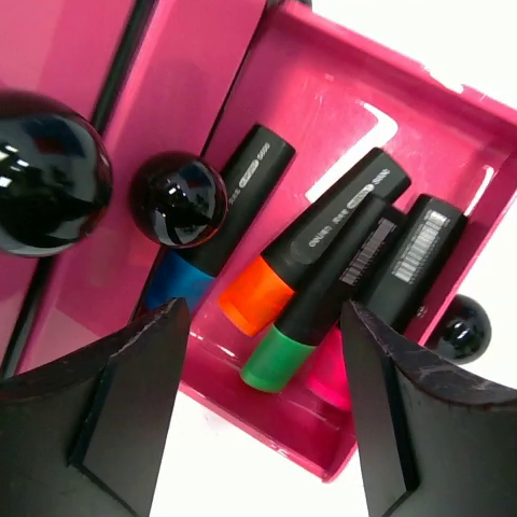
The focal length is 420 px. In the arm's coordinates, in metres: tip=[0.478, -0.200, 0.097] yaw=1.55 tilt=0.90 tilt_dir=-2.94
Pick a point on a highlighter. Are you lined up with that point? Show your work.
Highlighter: pixel (256, 296)
Where the gripper would land if it went straight down: (292, 299)
Error right in the picture ≈ -0.018 m
Error up in the picture ≈ 0.001 m
Picture right, in the arm's axes = (cos(yaw), sin(yaw)) = (cos(1.55), sin(1.55)) = (0.021, 1.000)
Picture up, in the arm's axes = (-sin(yaw), cos(yaw)) = (-1.000, 0.021)
Move = error right × picture right + error up × picture up = -0.018 × (0.021, 1.000) + 0.001 × (-1.000, 0.021) = (-0.001, -0.018) m
Target = tip + move = (0.478, -0.200) + (-0.001, -0.018) = (0.477, -0.218) m
Distance to move = √((-0.001)² + (-0.018)²) = 0.018 m
Lined up (within 0.02 m)? 0.018 < 0.02, so yes
